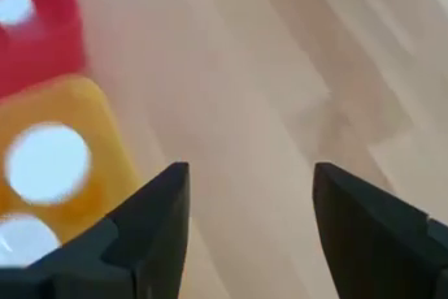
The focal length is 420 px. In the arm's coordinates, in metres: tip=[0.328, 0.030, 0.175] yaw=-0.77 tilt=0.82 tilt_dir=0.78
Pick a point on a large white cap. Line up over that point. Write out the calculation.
Large white cap: pixel (16, 241)
Going straight down, the gripper lands at: (216, 270)
Offset right in the picture ≈ -0.103 m
Offset up in the picture ≈ 0.004 m
Picture right, in the arm's axes = (cos(yaw), sin(yaw)) = (cos(-0.77), sin(-0.77)) = (0.718, -0.696)
Picture up, in the arm's axes = (-sin(yaw), cos(yaw)) = (0.696, 0.718)
Move = offset right × picture right + offset up × picture up = -0.103 × (0.718, -0.696) + 0.004 × (0.696, 0.718) = (-0.071, 0.075) m
New position = tip + move = (0.328, 0.030) + (-0.071, 0.075) = (0.257, 0.105) m
Length of the move = √((-0.071)² + 0.075²) = 0.103 m
Lined up before moving (within 0.02 m)? 0.103 ≥ 0.02, so no
